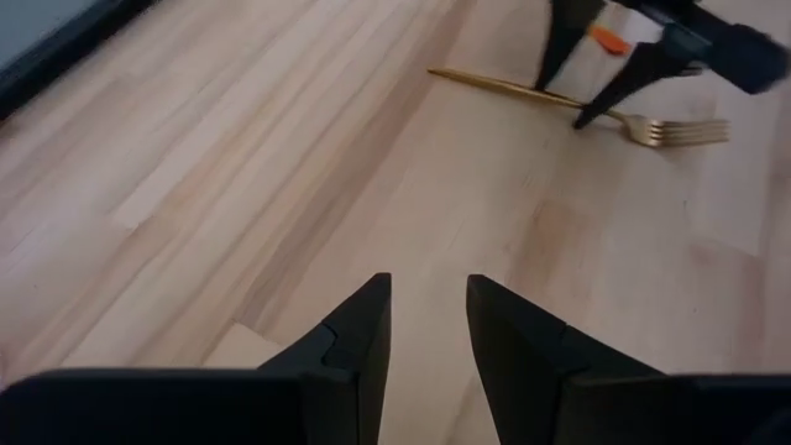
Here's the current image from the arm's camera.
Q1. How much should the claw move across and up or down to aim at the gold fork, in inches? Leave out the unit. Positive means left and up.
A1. (-7.0, +0.8)

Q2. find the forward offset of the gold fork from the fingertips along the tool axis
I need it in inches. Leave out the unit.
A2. 7.9

